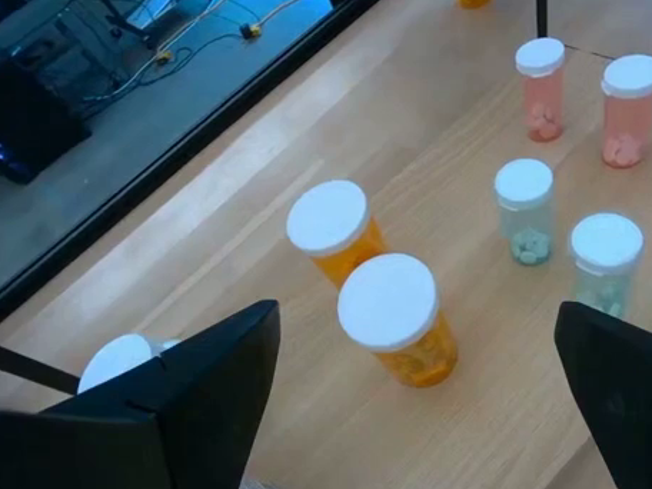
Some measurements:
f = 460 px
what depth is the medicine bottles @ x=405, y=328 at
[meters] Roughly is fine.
0.19 m
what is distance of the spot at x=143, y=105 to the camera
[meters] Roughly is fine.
2.59 m
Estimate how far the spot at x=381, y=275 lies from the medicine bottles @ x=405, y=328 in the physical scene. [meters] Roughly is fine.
0.03 m
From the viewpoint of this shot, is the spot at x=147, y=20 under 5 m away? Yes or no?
Yes
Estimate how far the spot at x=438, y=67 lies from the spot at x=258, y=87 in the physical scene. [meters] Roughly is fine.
0.21 m
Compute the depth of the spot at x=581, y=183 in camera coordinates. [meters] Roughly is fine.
0.26 m
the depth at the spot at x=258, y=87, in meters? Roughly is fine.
0.54 m
